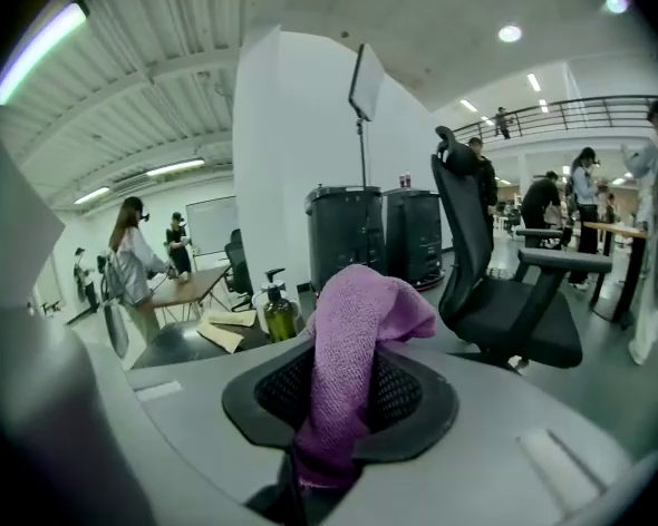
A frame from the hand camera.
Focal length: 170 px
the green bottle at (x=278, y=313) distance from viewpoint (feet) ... 1
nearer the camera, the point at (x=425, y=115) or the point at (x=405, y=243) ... point at (x=405, y=243)
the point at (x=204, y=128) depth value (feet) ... 6
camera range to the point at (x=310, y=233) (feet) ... 4
